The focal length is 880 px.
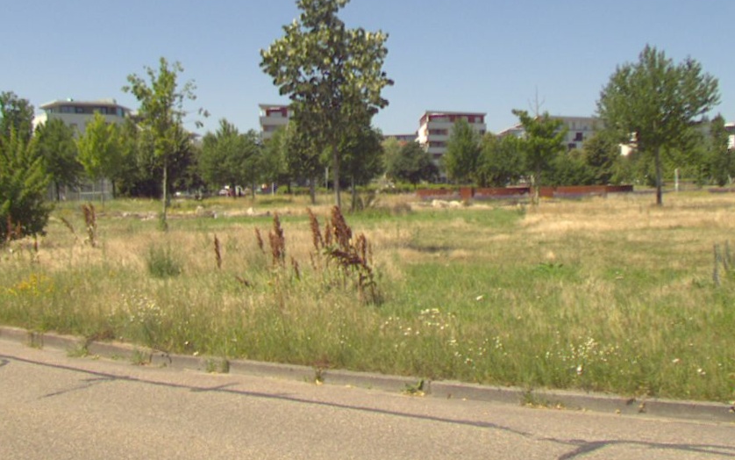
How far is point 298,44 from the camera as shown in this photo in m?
17.9

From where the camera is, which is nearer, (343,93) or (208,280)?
(208,280)

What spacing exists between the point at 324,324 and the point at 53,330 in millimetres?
3182

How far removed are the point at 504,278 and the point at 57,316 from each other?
657 cm

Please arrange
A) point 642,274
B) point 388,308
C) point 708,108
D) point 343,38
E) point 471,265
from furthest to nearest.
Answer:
point 708,108, point 343,38, point 471,265, point 642,274, point 388,308

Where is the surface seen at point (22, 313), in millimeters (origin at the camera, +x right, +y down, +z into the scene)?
(-4255, 1011, 10402)

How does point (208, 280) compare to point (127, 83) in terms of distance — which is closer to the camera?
point (208, 280)

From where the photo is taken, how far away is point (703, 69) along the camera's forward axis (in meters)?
41.5

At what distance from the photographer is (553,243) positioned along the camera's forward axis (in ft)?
70.8

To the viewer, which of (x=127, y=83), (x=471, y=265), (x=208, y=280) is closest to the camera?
(x=208, y=280)

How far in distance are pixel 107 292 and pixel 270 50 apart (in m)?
8.30

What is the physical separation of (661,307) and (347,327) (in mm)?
3131

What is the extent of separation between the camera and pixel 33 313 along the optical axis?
10.6 meters

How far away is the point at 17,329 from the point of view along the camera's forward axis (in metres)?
10.0

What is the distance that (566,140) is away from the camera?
37.9 metres

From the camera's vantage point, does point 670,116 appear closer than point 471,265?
No

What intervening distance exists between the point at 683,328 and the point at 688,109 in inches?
1389

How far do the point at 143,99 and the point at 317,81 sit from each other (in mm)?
11947

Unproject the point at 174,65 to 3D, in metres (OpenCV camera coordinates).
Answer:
(-6.56, -5.42, 29.01)

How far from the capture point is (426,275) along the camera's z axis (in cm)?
1423

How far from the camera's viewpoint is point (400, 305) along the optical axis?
10891mm

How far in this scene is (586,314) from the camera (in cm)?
972

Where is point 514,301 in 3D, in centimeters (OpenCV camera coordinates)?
(168, 81, 1056)
